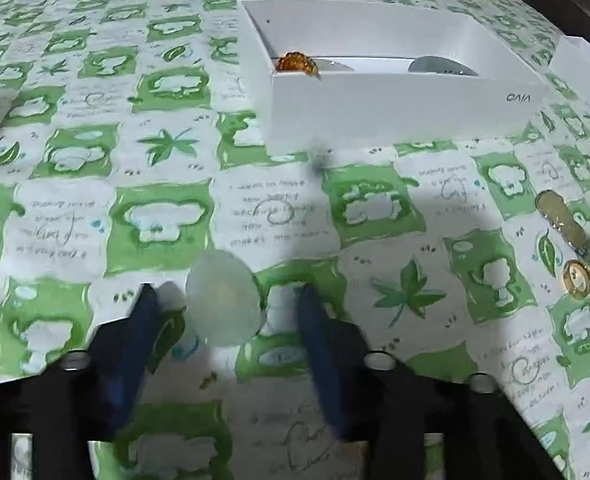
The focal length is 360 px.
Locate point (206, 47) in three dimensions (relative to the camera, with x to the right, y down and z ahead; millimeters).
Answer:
(-58, -135, 221)

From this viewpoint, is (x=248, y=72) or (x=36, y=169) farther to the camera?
(x=248, y=72)

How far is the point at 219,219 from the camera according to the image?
0.478 ft

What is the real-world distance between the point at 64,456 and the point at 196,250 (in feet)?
0.321

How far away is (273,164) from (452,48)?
196 millimetres

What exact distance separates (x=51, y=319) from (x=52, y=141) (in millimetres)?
104

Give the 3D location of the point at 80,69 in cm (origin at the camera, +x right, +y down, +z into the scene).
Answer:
(-14.7, -11.8, 19.8)

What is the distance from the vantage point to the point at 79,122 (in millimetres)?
168

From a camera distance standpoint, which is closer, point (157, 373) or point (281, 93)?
point (157, 373)

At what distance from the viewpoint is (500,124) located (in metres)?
0.195

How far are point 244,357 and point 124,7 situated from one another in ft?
1.083

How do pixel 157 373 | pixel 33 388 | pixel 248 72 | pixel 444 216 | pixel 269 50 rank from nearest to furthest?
pixel 33 388 < pixel 157 373 < pixel 444 216 < pixel 248 72 < pixel 269 50

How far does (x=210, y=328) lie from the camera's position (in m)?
0.119

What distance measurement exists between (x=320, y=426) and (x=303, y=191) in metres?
0.098

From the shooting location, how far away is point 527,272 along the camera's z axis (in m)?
0.150

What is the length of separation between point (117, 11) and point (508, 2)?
0.603 meters

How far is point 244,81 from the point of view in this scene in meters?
0.199

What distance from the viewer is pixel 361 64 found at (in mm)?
228

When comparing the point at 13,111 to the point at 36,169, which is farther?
the point at 13,111

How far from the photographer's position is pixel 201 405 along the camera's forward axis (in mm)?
106

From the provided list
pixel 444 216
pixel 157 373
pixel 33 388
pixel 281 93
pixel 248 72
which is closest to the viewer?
pixel 33 388

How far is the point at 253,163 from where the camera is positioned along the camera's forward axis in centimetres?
16.6

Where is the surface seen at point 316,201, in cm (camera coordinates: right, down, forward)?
(0.9, -1.7, 15.8)
